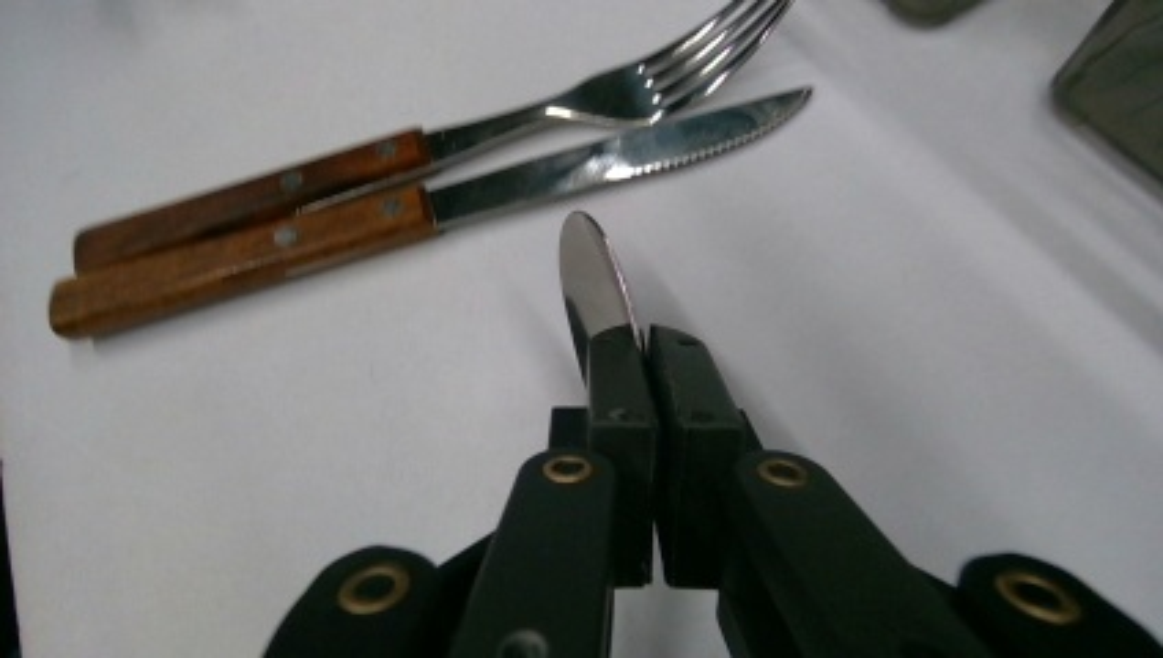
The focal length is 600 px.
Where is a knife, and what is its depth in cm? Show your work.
Pixel: (152, 286)
Endpoints: (51, 316), (805, 101)
Span in the image = sqrt((805 - 51)^2 + (316 - 101)^2) = 784 px
True span ≈ 19.9 cm
Depth = focal length * true span / span in the image = 600 * 19.9 / 784 = 15.2 cm
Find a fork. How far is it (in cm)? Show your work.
Pixel: (643, 89)
Endpoints: (146, 254), (770, 34)
Span in the image = sqrt((770 - 146)^2 + (254 - 34)^2) = 662 px
True span ≈ 17.9 cm
Depth = focal length * true span / span in the image = 600 * 17.9 / 662 = 16.2 cm
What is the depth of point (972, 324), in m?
0.131
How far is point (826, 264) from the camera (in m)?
0.141
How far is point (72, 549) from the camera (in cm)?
13.1
